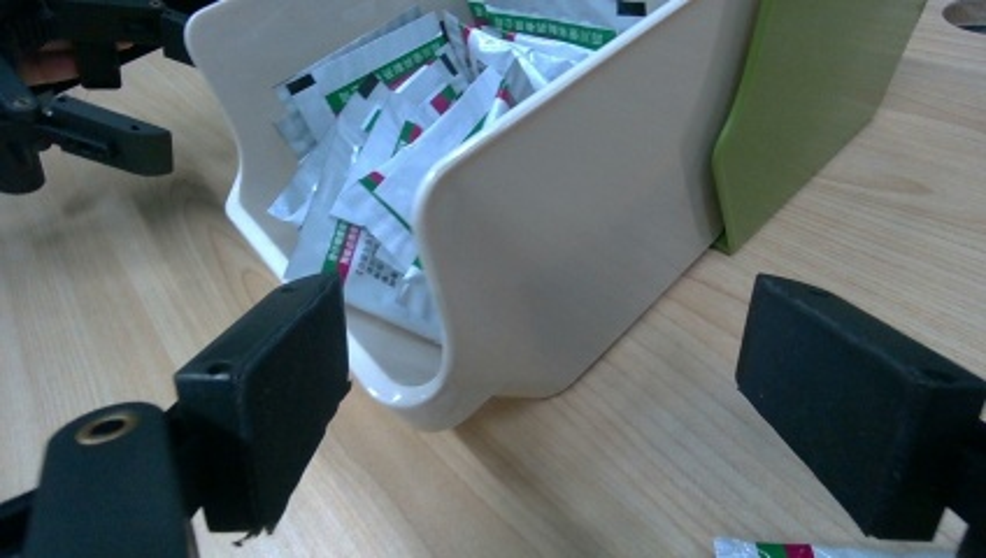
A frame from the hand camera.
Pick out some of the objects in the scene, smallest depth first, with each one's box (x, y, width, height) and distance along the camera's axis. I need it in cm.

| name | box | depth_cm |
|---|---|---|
| white plastic bin | [188, 0, 568, 430] | 11.6 |
| white green sachet | [333, 70, 169, 200] | 15.1 |
| white green sachet | [267, 77, 124, 149] | 15.9 |
| white green sachet | [277, 14, 169, 123] | 18.4 |
| white green sachet | [274, 7, 149, 151] | 18.5 |

